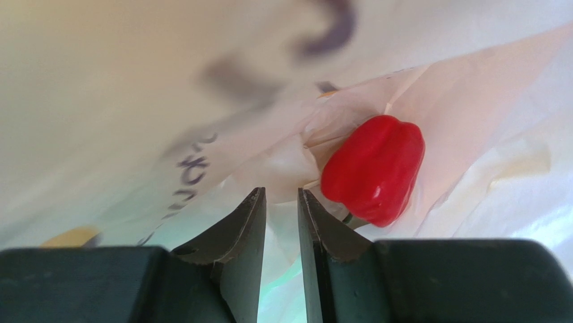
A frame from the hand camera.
From the lens, the glossy red bell pepper is about 23.9 cm away.
The breadth of the glossy red bell pepper is about 7.3 cm.
